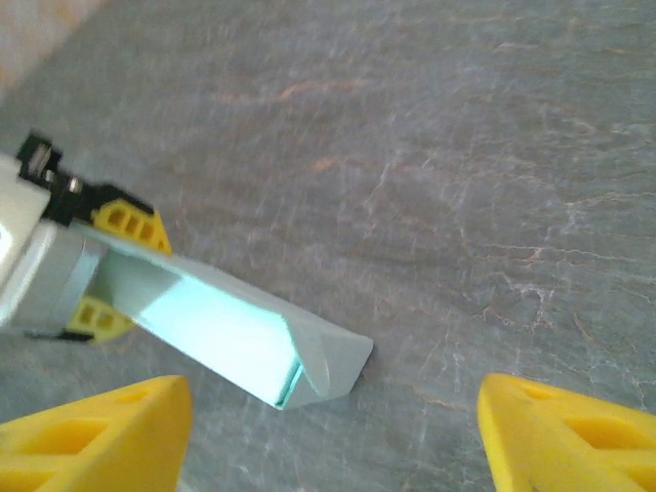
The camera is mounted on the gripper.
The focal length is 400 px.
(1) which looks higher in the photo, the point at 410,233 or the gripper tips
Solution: The point at 410,233.
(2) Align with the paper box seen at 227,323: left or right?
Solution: Left.
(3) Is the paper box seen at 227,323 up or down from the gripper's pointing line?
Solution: Down.
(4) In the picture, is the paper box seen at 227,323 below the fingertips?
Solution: No.
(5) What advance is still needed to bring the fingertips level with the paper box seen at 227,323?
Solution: Approximately 0.101 m.
